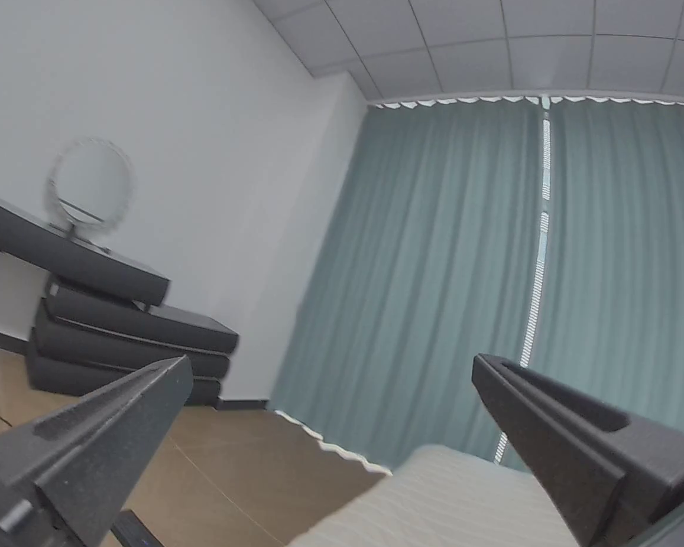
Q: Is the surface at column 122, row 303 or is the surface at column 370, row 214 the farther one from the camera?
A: the surface at column 370, row 214
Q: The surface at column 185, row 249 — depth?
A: approximately 1.98 m
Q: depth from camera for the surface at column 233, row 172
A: approximately 2.14 m
